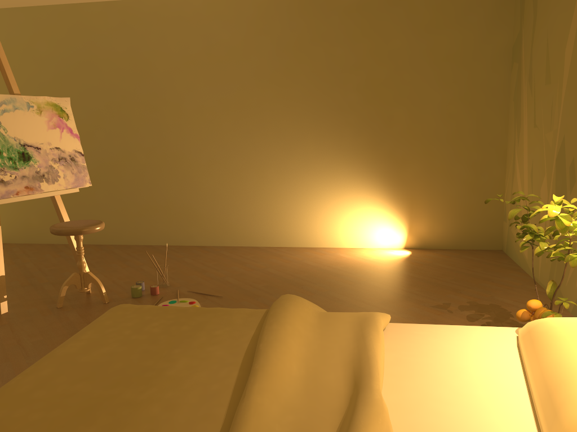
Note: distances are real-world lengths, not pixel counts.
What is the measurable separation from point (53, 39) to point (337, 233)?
340cm

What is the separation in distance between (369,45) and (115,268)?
9.81 feet

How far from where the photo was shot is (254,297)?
3481 mm

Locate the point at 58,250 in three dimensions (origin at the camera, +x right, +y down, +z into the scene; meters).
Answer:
(-2.31, 0.35, 5.02)

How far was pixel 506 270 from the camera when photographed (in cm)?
399

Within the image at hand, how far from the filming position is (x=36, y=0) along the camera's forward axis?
15.5 ft

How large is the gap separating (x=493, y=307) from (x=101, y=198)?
12.7 feet

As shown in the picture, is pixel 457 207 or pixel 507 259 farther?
pixel 457 207

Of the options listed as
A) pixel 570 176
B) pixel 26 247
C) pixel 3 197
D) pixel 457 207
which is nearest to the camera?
pixel 570 176

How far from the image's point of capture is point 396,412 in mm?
1375

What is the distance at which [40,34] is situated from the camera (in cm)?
494

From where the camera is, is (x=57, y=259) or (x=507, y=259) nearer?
(x=507, y=259)

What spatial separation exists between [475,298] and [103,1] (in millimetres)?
4249

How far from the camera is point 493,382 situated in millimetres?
1521

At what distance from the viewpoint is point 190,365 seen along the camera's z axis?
1.59m

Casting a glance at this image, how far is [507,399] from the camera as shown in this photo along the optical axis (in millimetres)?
1427

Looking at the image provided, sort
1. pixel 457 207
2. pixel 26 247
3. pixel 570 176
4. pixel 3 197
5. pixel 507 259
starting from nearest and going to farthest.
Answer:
pixel 570 176 < pixel 3 197 < pixel 507 259 < pixel 457 207 < pixel 26 247

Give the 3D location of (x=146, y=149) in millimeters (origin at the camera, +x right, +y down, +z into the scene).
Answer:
(-1420, -661, 4987)

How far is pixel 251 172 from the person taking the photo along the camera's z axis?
16.0ft

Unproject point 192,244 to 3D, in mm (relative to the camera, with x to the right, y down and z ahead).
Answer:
(-973, 296, 5090)

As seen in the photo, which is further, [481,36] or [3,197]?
[481,36]

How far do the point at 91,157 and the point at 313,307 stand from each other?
3827 millimetres

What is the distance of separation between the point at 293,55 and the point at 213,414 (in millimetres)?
3865
